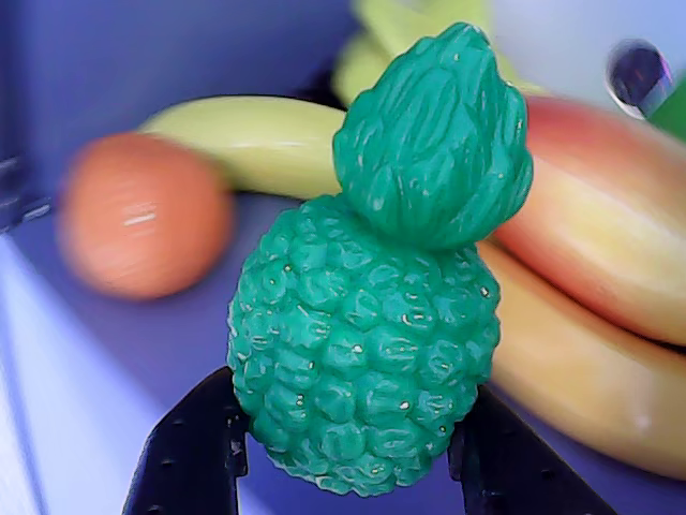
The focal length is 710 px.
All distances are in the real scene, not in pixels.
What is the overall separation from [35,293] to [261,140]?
104 millimetres

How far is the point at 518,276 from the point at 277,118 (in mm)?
127

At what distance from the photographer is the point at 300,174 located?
284mm

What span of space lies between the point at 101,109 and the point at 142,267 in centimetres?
10.2

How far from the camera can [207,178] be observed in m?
0.231

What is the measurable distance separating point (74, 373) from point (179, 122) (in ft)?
0.375

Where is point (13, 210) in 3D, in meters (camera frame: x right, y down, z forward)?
(-0.144, -0.018, 0.277)

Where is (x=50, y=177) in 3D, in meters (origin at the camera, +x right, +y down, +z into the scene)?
(-0.132, -0.032, 0.284)

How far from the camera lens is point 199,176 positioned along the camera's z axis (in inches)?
8.97

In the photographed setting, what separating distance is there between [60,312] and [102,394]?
0.122 feet

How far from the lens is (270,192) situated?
0.295 m

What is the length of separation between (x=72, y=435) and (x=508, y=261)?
0.157 m

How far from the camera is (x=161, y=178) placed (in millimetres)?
218

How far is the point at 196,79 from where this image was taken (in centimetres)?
31.0

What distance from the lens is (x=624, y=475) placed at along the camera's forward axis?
0.204 m

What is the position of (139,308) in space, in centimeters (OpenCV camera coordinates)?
(-8.1, 1.9, 24.6)

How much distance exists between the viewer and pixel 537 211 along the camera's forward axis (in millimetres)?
205

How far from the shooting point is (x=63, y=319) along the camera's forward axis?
0.805 feet
